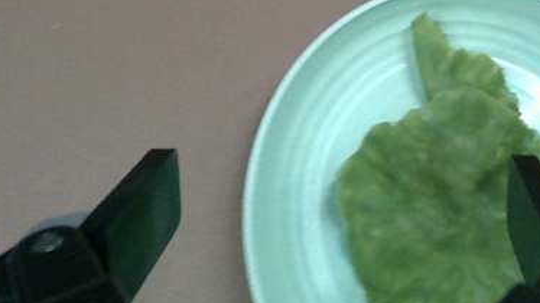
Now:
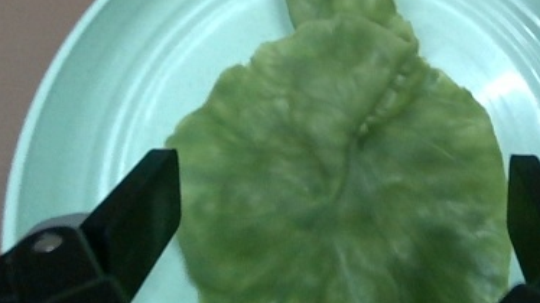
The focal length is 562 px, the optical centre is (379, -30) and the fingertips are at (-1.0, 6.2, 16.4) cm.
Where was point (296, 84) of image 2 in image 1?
[435, 142]
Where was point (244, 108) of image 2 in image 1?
[392, 156]
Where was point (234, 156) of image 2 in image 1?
[389, 194]
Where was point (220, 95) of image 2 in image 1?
[371, 144]
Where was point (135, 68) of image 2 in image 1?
[312, 121]
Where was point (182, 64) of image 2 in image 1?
[345, 118]
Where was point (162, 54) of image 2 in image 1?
[329, 110]
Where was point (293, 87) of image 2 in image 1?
[432, 144]
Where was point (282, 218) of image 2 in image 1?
[426, 242]
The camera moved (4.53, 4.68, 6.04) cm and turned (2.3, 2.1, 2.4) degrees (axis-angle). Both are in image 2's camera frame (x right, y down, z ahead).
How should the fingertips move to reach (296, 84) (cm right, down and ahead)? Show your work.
Same point in image 1: (435, 142)
Lens distortion: small
Without the rotation = (435, 142) rotated by (-2.3, -2.1, -2.4) degrees = (423, 164)
Parallax in x = 423 - 296 = 127 px
Pixels from centre = 423 - 379 = 44 px
Depth = (focal length * move right - pixels from centre * move ahead) / parallax = (562 * 4.53 - 44 * 6.04) / 127 = (2545.86 - 265.76) / 127 = 2280.1 / 127 = 18.0 cm
Right of the camera = (x - centre x) * depth / focal length = (296 - 379) * 18.0 / 562 = -2.7 cm
Down from the camera = (y - centre y) * depth / focal length = (84 - (-30)) * 18.0 / 562 = 3.7 cm
From the fingertips = (right, down, depth) - fingertips = (-2.7, 3.7, 18.0) - (-1.0, 6.2, 16.4) = (-1.7, -2.5, 1.6) cm
Between the fingers? no
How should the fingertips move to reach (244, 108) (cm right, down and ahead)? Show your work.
Same point in image 1: (392, 156)
Lens distortion: small
Without the rotation = (392, 156) rotated by (-2.3, -2.1, -2.4) degrees = (380, 181)
Parallax in x = 380 - 244 = 136 px
Pixels from centre = 380 - 379 = 1 px
Depth = (focal length * move right - pixels from centre * move ahead) / parallax = (562 * 4.53 - 1 * 6.04) / 136 = (2545.86 - 6.04) / 136 = 2539.82 / 136 = 18.7 cm
Right of the camera = (x - centre x) * depth / focal length = (244 - 379) * 18.7 / 562 = -4.5 cm
Down from the camera = (y - centre y) * depth / focal length = (108 - (-30)) * 18.7 / 562 = 4.6 cm
From the fingertips = (right, down, depth) - fingertips = (-4.5, 4.6, 18.7) - (-1.0, 6.2, 16.4) = (-3.5, -1.6, 2.3) cm
Between the fingers? no
